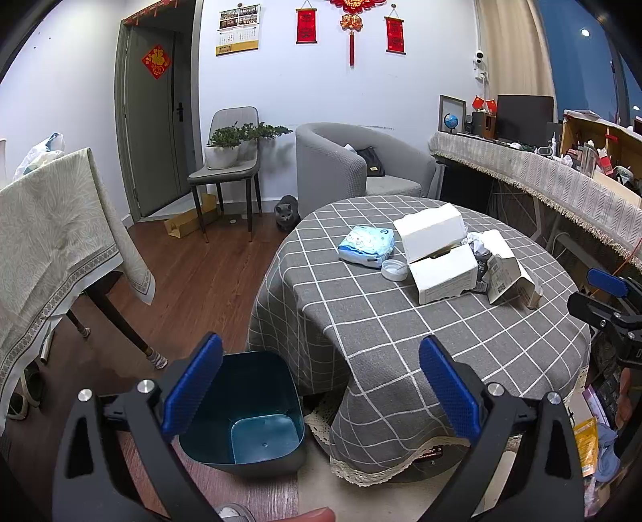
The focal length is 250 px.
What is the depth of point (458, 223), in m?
0.22
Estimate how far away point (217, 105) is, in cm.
138.2
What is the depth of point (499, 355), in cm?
16.4
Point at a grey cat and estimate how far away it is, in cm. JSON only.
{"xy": [286, 211], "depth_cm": 148.3}
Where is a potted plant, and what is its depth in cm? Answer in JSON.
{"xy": [221, 151], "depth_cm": 124.3}
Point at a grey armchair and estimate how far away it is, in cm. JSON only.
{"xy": [331, 173], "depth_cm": 103.2}
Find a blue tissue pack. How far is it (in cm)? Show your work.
Location: (366, 245)
Endpoints: (340, 243), (392, 249)
Size in pixels = sqrt((392 - 340)**2 + (249 - 243)**2) = 52 px
Real size ~ 6.4 cm
Distance from the camera = focal length * real size / size in pixels = 250 * 6.4 / 52 = 30.8 cm
